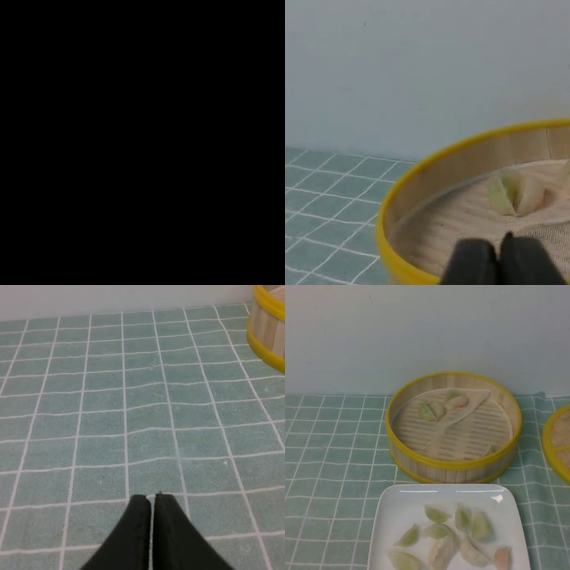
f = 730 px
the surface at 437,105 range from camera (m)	0.781
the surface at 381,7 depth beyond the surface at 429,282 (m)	0.244
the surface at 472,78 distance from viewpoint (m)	0.739
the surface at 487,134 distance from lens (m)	0.693
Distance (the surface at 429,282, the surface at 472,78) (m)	0.288
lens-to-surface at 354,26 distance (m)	0.780
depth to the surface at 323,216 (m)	0.764
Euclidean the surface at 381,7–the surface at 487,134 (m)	0.176
